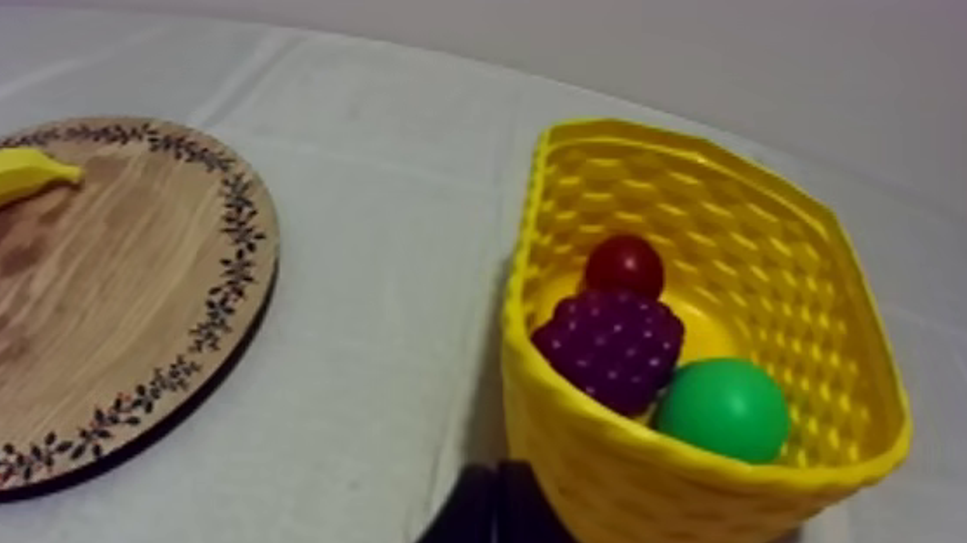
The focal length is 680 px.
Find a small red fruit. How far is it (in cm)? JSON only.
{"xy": [623, 265], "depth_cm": 37.4}
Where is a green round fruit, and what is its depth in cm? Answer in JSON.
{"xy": [720, 409], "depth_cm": 30.9}
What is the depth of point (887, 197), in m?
0.646
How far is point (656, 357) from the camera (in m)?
0.329
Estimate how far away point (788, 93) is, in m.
0.612
